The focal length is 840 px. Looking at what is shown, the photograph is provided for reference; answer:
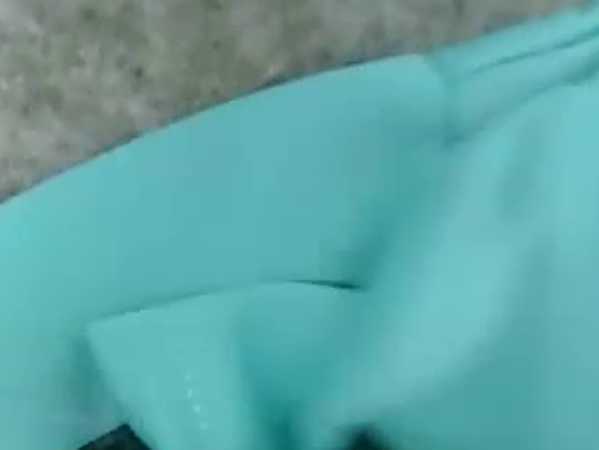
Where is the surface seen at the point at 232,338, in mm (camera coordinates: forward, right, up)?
(114, -9, -16)

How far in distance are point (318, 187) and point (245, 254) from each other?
0.52 inches

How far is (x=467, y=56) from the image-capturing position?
116 millimetres

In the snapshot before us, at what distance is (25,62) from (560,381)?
8.4cm

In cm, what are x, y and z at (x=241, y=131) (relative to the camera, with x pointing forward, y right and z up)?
(11.3, -0.8, 1.2)

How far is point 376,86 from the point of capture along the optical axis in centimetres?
11.5

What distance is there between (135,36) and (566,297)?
67 mm

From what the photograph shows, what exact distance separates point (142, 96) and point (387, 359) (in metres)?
0.048

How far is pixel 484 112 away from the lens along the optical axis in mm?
114

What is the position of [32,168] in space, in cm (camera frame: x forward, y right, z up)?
(11.1, -3.6, 0.8)

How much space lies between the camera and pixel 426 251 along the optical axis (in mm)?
114

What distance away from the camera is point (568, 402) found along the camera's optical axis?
119 millimetres

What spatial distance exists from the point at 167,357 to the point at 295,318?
0.019 metres

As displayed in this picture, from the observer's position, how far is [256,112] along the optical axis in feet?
0.372

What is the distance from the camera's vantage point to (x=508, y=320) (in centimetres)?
11.7

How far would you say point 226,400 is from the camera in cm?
11.5

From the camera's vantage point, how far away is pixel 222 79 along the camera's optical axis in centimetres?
11.2
